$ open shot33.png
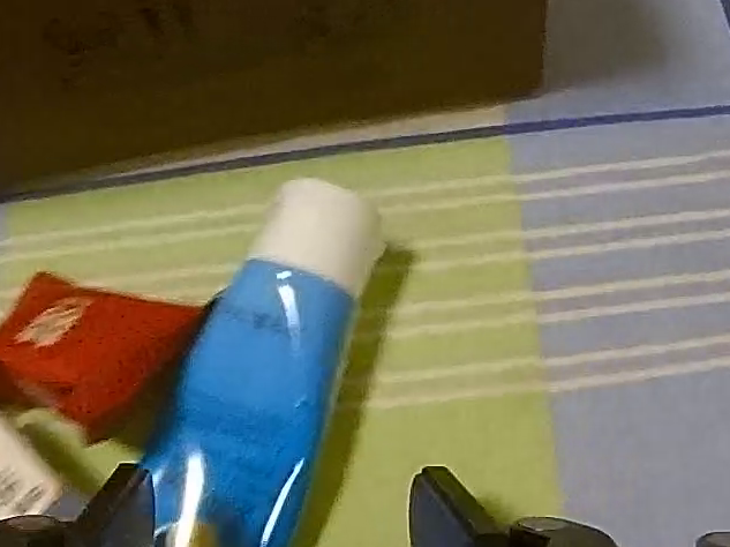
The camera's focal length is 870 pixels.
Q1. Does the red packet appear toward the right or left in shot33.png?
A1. left

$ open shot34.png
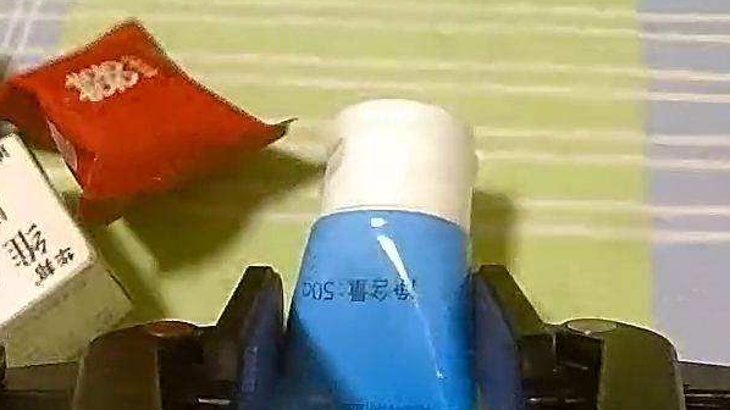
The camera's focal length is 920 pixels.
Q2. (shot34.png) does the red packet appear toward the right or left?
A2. left

